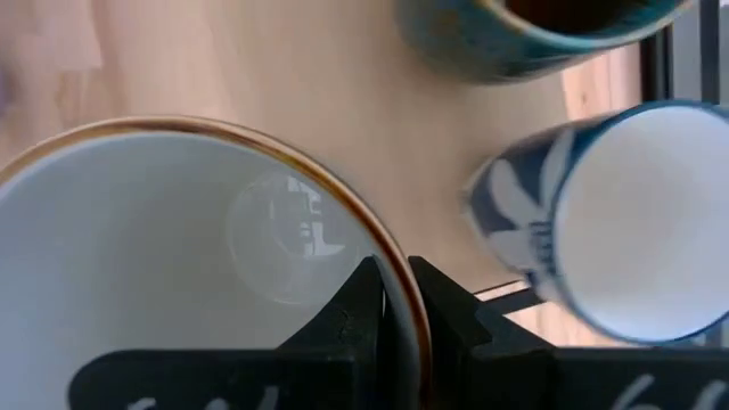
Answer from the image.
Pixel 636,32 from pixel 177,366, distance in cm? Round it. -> Roughly 15 centimeters
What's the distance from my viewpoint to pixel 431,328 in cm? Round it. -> Roughly 8 centimeters
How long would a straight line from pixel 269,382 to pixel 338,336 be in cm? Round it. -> Roughly 3 centimeters
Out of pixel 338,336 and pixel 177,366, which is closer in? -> Pixel 177,366
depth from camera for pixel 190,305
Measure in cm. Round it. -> Roughly 15 centimeters
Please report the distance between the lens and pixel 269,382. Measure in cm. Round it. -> Roughly 4 centimeters
